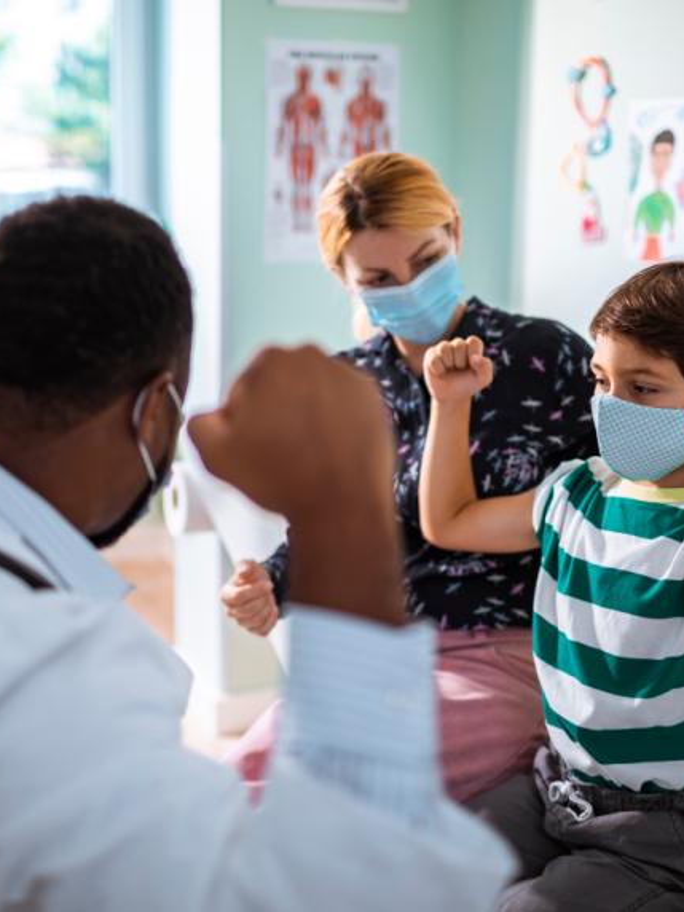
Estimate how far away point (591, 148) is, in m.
2.678
